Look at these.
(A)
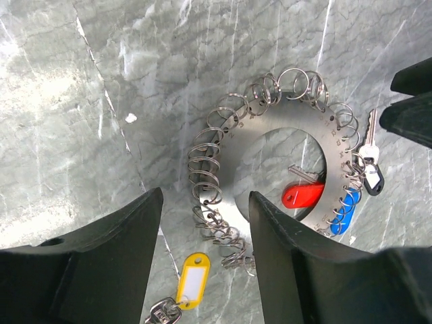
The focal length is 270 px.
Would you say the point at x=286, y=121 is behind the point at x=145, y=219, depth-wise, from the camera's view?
yes
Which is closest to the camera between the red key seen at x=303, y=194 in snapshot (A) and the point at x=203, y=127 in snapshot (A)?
the point at x=203, y=127 in snapshot (A)
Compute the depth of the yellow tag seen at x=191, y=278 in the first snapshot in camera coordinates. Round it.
roughly 8 inches
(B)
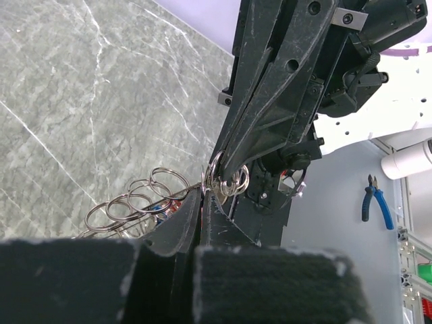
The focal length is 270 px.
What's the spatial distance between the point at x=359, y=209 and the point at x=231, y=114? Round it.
roughly 26 inches
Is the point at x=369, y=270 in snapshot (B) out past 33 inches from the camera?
no
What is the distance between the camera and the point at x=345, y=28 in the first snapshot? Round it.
roughly 8 inches
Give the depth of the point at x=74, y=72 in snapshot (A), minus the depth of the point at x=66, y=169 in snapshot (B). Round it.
-9 inches
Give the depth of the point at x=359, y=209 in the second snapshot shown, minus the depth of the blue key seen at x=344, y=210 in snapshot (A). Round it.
17 inches
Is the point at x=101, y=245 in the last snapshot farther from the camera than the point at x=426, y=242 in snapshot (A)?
no
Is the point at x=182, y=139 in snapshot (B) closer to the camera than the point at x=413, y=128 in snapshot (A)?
no
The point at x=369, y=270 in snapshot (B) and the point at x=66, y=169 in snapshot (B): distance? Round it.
roughly 26 inches
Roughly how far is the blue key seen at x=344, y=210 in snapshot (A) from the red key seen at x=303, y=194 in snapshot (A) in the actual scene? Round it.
roughly 2 inches
